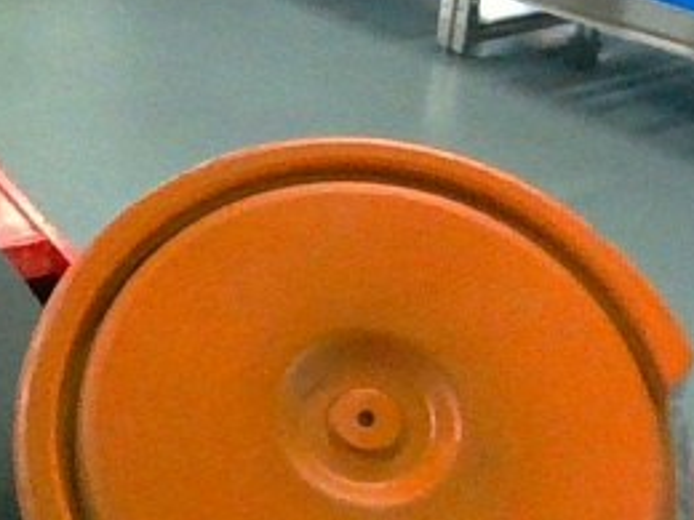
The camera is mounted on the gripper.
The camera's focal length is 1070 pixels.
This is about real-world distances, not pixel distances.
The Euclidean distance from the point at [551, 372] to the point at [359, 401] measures 1.2 cm.
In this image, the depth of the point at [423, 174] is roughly 7.1 cm.
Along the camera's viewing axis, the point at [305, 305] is 6.8 cm out.
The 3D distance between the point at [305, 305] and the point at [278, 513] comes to 1.3 cm.
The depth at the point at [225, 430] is 6.6 cm.
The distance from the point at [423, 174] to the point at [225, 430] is 2.1 cm.
